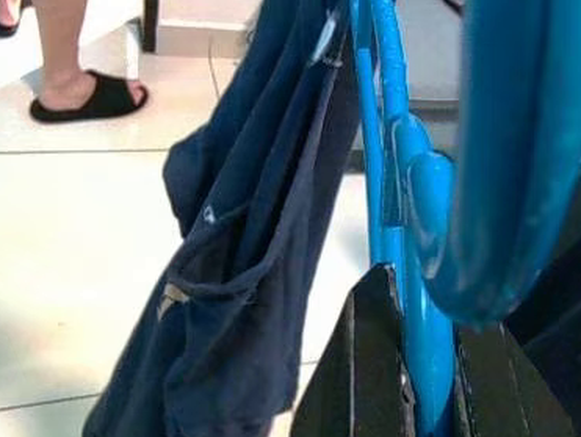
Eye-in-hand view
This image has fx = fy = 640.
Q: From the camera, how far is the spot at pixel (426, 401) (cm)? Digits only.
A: 7.2
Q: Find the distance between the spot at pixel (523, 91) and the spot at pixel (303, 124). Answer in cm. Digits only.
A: 23.7
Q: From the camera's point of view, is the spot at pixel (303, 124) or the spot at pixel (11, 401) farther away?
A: spot at pixel (11, 401)
